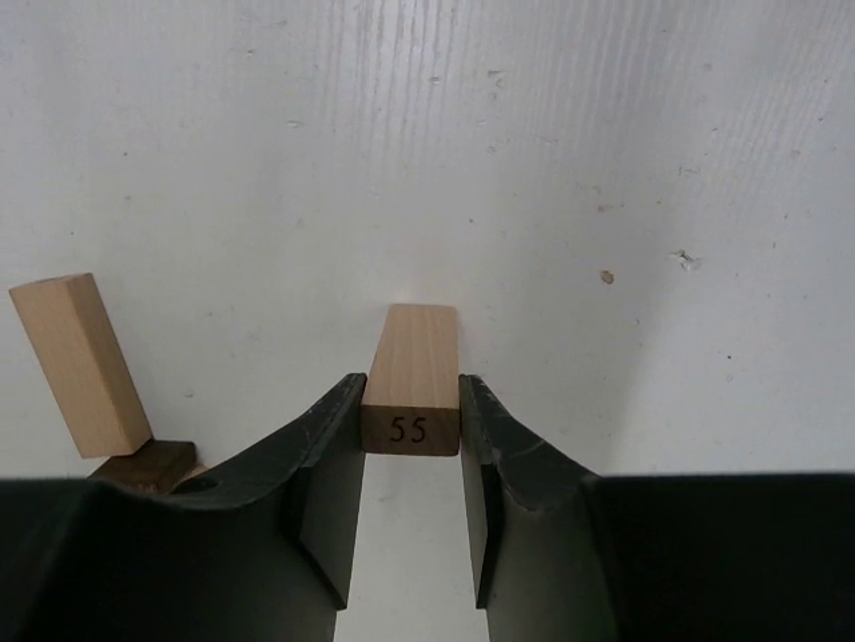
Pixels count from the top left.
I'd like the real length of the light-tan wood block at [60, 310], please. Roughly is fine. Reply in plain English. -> Approximately 0.07 m.
